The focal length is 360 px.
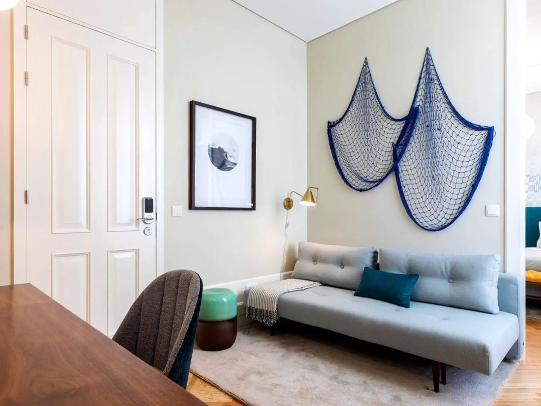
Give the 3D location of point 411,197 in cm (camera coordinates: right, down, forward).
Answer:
(128, -4, 323)

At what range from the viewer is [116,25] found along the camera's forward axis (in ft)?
8.82

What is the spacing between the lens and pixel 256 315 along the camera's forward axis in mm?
3164

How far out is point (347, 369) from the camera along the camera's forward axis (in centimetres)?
244

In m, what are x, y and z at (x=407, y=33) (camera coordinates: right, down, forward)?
(1.25, -1.53, 3.32)

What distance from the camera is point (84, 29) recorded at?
2.54m

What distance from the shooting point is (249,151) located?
11.6 feet

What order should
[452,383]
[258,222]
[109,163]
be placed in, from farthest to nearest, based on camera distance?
1. [258,222]
2. [109,163]
3. [452,383]

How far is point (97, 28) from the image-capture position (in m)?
2.60

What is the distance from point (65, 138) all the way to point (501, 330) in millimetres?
3028

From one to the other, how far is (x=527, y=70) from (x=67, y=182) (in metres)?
5.55

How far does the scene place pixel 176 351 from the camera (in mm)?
986

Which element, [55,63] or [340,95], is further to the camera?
[340,95]

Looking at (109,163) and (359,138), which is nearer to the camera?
(109,163)

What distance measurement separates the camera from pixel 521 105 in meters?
2.66

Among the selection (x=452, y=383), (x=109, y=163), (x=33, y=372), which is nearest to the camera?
(x=33, y=372)

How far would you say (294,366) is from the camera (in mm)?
2508

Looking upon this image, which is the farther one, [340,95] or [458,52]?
[340,95]

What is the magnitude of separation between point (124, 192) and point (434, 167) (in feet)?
8.29

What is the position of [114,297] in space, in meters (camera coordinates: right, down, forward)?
(-1.12, 0.69, 2.61)

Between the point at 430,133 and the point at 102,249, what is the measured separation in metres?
2.79

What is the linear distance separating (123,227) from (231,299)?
0.98 m

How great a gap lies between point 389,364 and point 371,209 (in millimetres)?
1489
